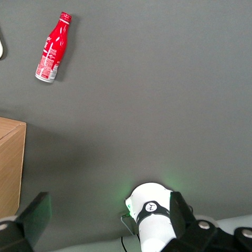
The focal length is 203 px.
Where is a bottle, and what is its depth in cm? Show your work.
Position in the image: (52, 48)
Opposite edges: (43, 81), (66, 13)
Size in pixels = √((66 − 43)² + (81 − 13)²) = 72 px
True size ≈ 18.6 cm
Depth = focal length × true size / size in pixels = 203 × 18.6 / 72 = 52.4 cm
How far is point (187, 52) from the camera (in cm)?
59.6
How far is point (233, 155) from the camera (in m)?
0.72
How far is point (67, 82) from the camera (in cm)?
61.4
